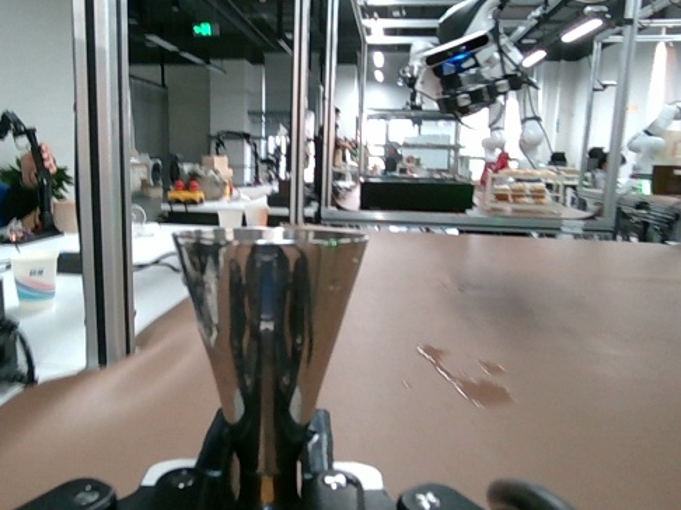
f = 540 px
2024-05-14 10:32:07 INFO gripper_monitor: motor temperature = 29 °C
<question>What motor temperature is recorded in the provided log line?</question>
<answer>29 °C</answer>
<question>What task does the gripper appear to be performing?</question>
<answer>The gripper appears to be holding or moving a metal vessel over a table.</answer>
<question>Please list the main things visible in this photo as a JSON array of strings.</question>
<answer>["shiny metal cone-shaped vessel", "black gripper", "brown table surface", "spilled liquid", "metal frame posts", "paper cup", "robot arms", "ceiling lights", "green exit sign"]</answer>
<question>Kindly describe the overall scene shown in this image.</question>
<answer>A black gripper holds a shiny metal cone-shaped vessel in front of a brown surface on which some liquid has been spilled. Behind it is an indoor workspace with metal framing, robot arms, tables bearing assorted items, and overhead lights.</answer>
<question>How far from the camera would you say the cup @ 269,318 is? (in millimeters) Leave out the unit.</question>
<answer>101</answer>
